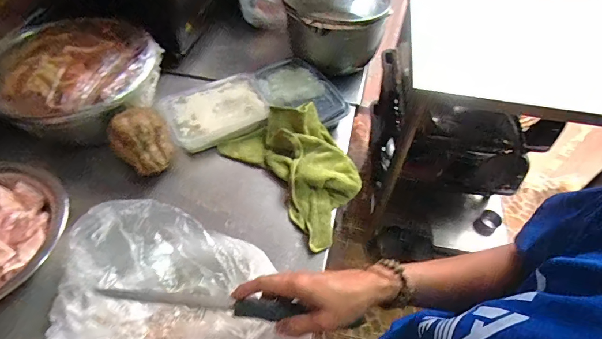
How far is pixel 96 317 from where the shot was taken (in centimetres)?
46.5

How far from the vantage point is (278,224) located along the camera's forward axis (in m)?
0.60

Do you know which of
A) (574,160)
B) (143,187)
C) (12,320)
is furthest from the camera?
(574,160)

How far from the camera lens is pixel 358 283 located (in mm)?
366

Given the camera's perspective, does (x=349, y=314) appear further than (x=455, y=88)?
No

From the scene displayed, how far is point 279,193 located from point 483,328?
16.40 inches

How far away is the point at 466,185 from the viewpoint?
4.783 ft

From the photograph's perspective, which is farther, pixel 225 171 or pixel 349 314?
pixel 225 171

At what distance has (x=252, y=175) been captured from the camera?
0.65m

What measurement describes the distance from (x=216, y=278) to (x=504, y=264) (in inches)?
14.11

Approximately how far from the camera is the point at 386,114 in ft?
4.75

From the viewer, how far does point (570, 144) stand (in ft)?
5.33

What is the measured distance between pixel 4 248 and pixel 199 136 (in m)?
0.32

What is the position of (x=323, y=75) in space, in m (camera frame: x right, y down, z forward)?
(0.045, -0.191, 0.746)

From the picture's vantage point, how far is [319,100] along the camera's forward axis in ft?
2.34

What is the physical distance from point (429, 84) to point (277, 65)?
1.34 m

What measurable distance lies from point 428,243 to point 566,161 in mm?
826

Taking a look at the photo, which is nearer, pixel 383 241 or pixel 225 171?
pixel 225 171

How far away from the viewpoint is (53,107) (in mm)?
580

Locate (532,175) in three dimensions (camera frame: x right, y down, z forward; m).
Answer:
(1.063, 0.029, 1.685)

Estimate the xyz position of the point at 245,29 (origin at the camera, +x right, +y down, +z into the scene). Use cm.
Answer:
(-13.1, -32.9, 85.8)

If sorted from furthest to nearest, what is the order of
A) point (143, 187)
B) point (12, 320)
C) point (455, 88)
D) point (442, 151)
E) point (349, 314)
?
point (455, 88), point (442, 151), point (143, 187), point (12, 320), point (349, 314)

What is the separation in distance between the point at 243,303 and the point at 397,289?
0.16 m
